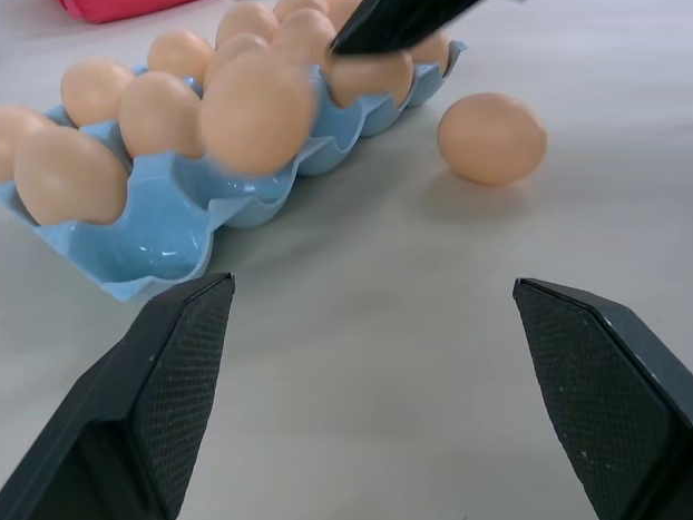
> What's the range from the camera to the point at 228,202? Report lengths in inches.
About 5.9 in.
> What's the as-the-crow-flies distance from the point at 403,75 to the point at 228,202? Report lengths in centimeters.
I get 10.9 cm.
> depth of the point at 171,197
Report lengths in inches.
It's roughly 6.3 in from the lens.
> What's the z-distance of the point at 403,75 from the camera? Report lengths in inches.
8.0 in.
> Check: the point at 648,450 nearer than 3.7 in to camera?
Yes
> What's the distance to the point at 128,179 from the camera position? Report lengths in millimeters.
I'd estimate 159 mm.
